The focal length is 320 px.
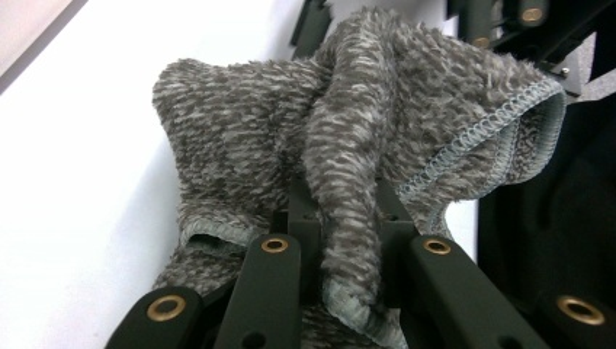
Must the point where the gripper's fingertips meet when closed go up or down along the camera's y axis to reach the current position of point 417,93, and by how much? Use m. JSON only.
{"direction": "up", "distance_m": 0.031}

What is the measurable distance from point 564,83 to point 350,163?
1462 mm

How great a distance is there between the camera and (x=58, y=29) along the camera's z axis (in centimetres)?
19.2

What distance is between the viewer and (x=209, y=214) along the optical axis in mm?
96

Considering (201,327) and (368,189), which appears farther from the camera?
(368,189)

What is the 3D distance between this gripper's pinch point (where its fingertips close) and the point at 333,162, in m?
0.035

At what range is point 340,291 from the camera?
0.070 meters

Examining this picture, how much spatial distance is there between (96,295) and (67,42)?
15.3 centimetres

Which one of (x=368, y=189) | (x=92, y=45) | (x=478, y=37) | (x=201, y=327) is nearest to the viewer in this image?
(x=201, y=327)

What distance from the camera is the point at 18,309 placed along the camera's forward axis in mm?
141

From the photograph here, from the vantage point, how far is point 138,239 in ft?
0.521

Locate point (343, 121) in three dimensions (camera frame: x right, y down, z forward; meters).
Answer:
(0.009, -0.014, 0.083)

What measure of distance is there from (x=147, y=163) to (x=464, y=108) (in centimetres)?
15.8

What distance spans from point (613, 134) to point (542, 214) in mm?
105

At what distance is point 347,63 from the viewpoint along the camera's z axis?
86 mm

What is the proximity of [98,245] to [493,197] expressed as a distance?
30.6 cm

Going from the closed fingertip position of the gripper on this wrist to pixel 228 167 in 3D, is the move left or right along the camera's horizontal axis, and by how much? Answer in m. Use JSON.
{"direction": "left", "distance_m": 0.034}

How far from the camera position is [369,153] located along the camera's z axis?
8.3 centimetres

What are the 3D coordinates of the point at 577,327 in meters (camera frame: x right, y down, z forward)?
(0.043, 0.025, 0.050)

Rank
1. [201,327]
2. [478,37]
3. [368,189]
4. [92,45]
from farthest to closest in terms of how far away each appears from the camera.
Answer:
[92,45] → [478,37] → [368,189] → [201,327]

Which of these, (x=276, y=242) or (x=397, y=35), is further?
(x=397, y=35)

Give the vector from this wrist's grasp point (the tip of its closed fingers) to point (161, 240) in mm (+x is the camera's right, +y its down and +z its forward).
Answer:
(-84, 26, 47)

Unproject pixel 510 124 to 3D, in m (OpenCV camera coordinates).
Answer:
(0.062, -0.015, 0.096)

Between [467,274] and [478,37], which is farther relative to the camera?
[478,37]

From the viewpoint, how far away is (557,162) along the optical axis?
0.285m

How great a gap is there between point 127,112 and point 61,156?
4.0 cm

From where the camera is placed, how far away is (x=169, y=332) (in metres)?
0.051
